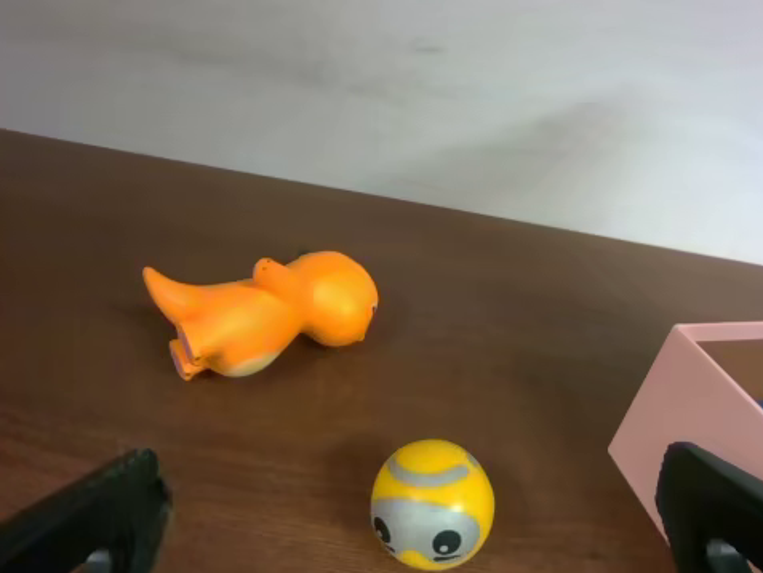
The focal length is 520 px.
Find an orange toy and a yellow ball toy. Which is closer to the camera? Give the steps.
Orange toy: at (240, 319), depth ≈ 30.6 cm
Yellow ball toy: at (432, 503), depth ≈ 22.5 cm
Comparison: 22.5 < 30.6
Closer: yellow ball toy
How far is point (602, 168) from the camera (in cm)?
59.1
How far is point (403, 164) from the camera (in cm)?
60.8
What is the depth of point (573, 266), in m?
0.550
